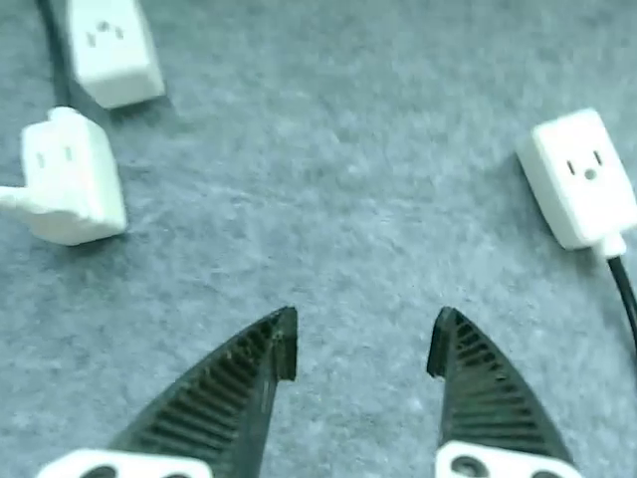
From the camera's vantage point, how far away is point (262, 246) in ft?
0.621

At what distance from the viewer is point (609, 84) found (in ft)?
0.651

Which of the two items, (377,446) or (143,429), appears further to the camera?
(377,446)

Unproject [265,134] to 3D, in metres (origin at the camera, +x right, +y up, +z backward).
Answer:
(-0.029, 0.045, -0.196)

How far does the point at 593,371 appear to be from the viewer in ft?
0.597

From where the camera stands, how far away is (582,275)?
18.8 cm

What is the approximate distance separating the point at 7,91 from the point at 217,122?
96mm

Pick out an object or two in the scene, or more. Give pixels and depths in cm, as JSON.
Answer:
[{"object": "outlet socket", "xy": [582, 179], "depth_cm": 17.3}]

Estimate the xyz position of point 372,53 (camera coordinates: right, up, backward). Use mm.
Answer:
(18, 83, -200)

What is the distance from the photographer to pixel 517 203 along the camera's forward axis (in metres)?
0.192

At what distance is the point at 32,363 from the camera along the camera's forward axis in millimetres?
185

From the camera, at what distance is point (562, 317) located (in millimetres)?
186

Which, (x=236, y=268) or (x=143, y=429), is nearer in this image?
(x=143, y=429)

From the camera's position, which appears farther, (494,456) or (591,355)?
(591,355)

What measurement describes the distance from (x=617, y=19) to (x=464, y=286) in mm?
141

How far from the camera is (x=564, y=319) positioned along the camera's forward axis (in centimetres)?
18.5

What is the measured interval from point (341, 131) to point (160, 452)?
0.490ft

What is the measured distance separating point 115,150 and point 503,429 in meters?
0.184
